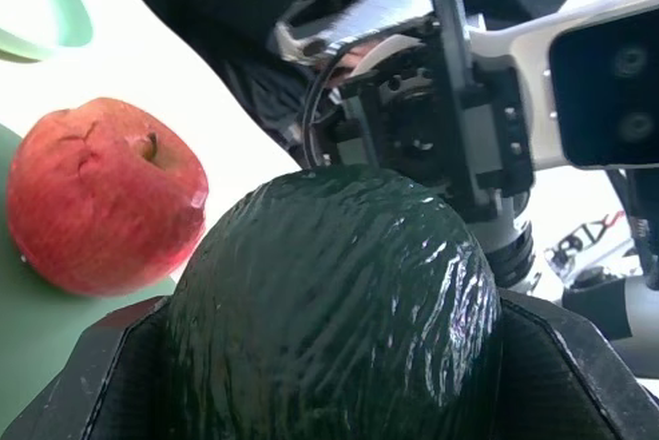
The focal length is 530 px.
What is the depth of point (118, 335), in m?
0.077
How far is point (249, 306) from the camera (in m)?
0.072
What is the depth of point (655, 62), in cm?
12.6
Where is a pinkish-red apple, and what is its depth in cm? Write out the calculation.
Pixel: (106, 197)
Endpoints: (7, 197), (207, 197)
Span in the image = 207 − 7 = 200 px
Physical span ≈ 7.2 cm
Distance = focal length × physical span ÷ span in the image = 530 × 7.2 ÷ 200 = 19.1 cm
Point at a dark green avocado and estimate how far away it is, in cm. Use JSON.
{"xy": [333, 369], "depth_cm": 6.6}
